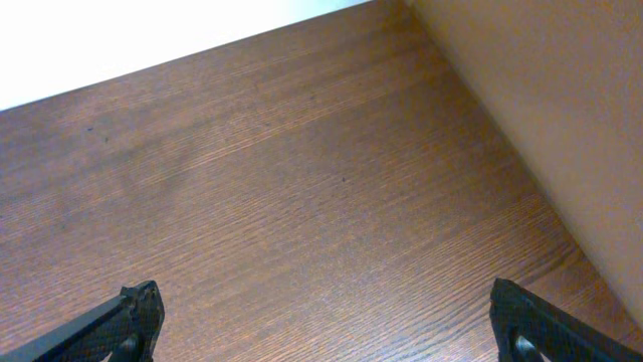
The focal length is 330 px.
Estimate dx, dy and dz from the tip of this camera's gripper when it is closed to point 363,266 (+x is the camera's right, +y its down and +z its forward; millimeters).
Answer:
(45, 53, 236)

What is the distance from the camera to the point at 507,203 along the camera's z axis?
370 millimetres

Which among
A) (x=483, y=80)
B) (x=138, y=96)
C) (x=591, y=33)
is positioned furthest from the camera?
(x=483, y=80)

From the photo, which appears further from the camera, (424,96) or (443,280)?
(424,96)

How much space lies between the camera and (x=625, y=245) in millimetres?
319

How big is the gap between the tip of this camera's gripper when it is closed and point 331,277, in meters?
0.238

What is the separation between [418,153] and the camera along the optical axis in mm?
383

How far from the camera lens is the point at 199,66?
15.71 inches

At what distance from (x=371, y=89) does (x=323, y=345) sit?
11.58 inches

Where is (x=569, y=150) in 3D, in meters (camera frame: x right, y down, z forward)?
(0.261, -0.031, 0.336)

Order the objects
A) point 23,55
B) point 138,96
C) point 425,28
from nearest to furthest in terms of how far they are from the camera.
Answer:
1. point 23,55
2. point 138,96
3. point 425,28

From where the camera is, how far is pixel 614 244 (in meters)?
0.328

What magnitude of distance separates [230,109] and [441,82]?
27.1cm

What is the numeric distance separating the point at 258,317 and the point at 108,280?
0.481 feet

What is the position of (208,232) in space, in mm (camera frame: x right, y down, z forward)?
(-111, 54, 329)

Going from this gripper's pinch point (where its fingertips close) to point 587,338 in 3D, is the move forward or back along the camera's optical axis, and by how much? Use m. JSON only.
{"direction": "back", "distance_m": 0.034}

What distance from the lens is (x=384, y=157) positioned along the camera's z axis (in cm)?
37.7

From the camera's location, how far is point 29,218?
0.318 m

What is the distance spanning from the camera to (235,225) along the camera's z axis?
33.4 centimetres

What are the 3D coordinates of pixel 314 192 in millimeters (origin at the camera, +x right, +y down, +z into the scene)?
(-4, 14, 354)

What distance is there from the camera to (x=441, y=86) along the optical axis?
0.421 metres

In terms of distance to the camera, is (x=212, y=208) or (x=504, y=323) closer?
(x=504, y=323)

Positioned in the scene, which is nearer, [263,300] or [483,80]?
[263,300]

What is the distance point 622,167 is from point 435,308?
0.704ft

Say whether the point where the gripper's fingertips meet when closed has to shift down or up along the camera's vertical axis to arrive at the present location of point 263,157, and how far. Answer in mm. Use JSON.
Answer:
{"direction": "up", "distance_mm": 60}

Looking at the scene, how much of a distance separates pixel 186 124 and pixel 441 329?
34.6cm

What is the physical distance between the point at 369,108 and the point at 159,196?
0.258 meters
